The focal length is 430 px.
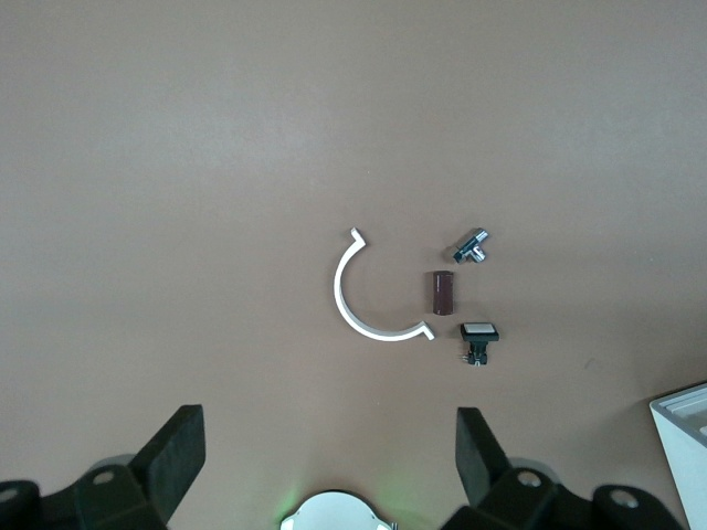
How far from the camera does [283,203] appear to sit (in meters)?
0.630

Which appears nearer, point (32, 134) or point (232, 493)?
point (32, 134)

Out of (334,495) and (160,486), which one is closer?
(160,486)

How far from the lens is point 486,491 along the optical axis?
11.5cm

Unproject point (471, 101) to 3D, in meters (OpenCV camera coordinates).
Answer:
(0.157, -0.233, 0.588)

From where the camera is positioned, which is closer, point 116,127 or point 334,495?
point 116,127

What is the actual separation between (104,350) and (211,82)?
457 mm

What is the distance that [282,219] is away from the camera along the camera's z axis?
635mm

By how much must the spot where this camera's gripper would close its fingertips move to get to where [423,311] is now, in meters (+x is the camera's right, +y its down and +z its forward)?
(0.111, 0.002, 0.486)

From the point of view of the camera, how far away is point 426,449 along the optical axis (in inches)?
27.37

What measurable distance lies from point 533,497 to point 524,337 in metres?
0.594

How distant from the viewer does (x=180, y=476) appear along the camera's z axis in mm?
132

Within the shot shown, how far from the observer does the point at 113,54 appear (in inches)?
23.73

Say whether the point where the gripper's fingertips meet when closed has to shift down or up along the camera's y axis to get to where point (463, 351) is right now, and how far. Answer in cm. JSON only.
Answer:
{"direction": "down", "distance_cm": 6.4}

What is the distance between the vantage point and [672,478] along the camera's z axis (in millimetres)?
682

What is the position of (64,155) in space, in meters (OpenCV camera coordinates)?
(-0.437, -0.172, 0.634)

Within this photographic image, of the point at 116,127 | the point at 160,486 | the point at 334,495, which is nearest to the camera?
the point at 160,486

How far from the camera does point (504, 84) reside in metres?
0.582

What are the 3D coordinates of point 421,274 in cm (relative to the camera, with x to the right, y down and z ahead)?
(9.6, 0.7, 63.9)

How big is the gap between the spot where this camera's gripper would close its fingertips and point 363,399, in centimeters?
53.9

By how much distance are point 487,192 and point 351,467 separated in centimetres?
49.1

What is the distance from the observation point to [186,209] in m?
0.640

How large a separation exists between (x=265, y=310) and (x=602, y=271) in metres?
0.507

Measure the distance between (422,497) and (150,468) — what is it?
2.305 feet

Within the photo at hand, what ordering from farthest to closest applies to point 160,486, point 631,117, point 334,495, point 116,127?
point 334,495
point 116,127
point 631,117
point 160,486

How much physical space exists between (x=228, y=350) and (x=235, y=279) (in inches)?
4.62

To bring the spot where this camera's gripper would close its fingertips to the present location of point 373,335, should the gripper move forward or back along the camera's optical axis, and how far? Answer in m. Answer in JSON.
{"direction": "forward", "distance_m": 0.476}
